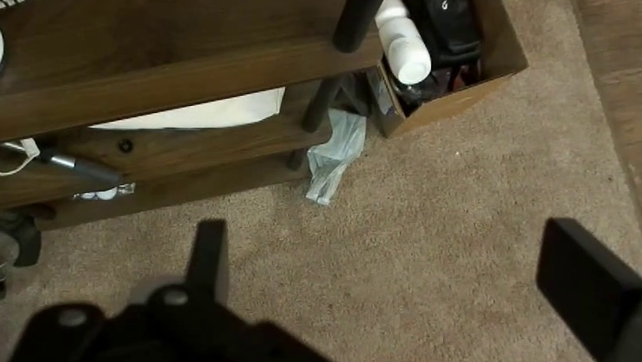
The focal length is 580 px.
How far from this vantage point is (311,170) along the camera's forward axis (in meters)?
1.362

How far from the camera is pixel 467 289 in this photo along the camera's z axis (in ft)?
4.592

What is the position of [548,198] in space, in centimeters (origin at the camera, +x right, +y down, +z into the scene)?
(55.3, 4.4, 145.9)

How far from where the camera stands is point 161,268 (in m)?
1.315

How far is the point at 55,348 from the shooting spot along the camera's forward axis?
0.095m

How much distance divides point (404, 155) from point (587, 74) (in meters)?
0.523

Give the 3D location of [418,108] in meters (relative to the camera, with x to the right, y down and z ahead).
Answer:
(0.190, -0.141, 1.151)

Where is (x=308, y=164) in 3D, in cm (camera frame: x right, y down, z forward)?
(-3.1, -3.8, 137.2)

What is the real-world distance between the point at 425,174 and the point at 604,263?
1.315 m

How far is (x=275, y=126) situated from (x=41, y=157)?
1.208ft

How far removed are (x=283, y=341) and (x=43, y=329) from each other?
0.144ft

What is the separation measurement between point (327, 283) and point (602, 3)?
1.022 metres

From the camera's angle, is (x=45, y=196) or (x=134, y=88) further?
(x=45, y=196)

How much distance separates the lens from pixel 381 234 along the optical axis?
4.585 feet

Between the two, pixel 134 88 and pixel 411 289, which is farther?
pixel 411 289

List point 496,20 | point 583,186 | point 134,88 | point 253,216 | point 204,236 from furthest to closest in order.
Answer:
1. point 583,186
2. point 253,216
3. point 496,20
4. point 134,88
5. point 204,236

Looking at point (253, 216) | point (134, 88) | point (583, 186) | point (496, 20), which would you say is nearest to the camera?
point (134, 88)

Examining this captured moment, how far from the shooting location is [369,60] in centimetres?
59.6

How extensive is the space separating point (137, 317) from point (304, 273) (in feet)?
4.141

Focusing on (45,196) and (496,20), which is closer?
(45,196)

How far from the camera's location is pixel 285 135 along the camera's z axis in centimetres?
95.4

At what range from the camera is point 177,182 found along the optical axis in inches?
52.61

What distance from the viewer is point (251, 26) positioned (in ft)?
1.927
